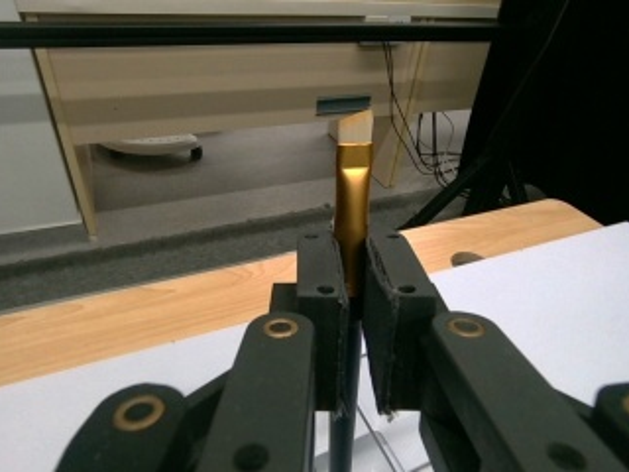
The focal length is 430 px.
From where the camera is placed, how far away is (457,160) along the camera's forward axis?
6.574 ft

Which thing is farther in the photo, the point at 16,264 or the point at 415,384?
the point at 16,264

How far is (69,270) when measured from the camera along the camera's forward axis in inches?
48.87

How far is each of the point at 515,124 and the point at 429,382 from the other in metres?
1.505

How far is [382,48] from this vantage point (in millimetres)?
1416

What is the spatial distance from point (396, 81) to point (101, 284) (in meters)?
1.181

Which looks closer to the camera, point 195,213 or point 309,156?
point 195,213

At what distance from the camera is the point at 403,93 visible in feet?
5.170

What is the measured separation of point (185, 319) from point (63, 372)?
0.108m

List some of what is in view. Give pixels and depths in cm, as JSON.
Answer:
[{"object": "brush", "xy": [352, 211], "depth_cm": 10.2}]

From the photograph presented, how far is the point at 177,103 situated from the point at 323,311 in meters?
1.298

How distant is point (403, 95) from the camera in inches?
62.19

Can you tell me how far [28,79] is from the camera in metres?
1.020

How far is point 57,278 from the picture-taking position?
3.972ft

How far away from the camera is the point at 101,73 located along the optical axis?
1112 millimetres

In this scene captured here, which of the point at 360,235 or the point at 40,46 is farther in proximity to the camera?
the point at 40,46

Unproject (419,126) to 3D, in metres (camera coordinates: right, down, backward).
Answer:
(0.437, -0.455, -1.786)

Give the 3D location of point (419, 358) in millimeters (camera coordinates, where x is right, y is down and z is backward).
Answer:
(20, 23, -80)
